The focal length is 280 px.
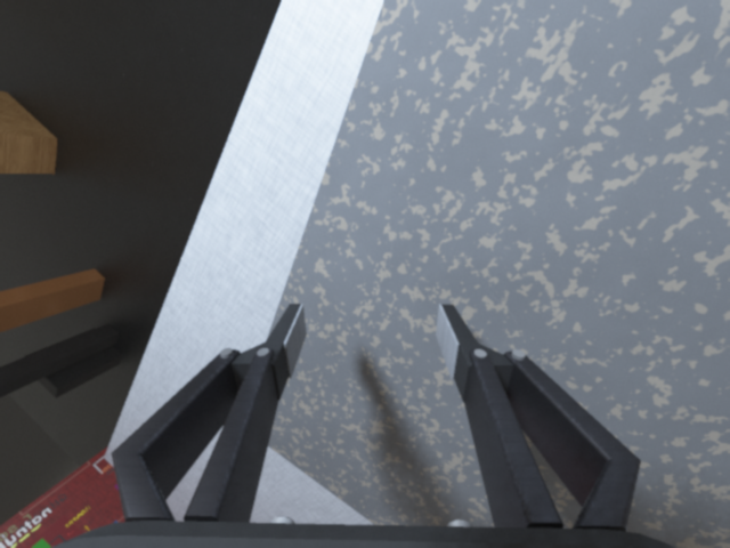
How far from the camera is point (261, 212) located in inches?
8.30

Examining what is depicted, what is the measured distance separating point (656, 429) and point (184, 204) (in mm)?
1651

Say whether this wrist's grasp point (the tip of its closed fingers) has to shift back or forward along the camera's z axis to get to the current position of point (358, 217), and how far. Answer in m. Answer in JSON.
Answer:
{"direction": "forward", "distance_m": 0.028}

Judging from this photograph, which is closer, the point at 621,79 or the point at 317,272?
the point at 621,79

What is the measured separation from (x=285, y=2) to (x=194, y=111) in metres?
1.334

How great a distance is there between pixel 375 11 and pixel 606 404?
0.259 metres

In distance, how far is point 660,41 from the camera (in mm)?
116

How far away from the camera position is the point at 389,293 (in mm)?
195

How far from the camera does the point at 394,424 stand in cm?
23.0

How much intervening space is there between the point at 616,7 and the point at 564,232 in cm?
9.5

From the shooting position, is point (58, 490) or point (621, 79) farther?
point (58, 490)

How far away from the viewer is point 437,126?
0.153 meters

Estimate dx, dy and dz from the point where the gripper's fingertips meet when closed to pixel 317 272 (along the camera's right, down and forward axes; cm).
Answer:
(-3.9, -2.7, 5.2)

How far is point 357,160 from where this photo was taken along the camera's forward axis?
0.570 feet

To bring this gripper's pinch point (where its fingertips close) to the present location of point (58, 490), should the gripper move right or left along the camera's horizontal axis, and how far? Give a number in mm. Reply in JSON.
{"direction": "left", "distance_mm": 462}

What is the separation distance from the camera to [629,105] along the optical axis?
0.412 ft

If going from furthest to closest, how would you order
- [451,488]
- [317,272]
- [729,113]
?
1. [451,488]
2. [317,272]
3. [729,113]

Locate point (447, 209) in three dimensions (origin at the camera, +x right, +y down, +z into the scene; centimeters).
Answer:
(4.9, -3.8, 16.5)

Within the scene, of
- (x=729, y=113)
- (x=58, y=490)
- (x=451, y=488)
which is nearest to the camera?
(x=729, y=113)

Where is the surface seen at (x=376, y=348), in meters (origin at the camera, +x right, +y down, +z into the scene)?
(0.009, 0.057, 0.213)

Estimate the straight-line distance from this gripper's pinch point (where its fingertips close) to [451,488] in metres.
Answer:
0.180

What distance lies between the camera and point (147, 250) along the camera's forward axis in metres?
1.559

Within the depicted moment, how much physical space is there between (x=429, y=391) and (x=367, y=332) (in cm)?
6.3

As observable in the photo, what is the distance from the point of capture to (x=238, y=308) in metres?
0.251

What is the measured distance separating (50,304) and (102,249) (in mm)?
391

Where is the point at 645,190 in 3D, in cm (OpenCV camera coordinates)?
(13.3, -4.0, 13.3)
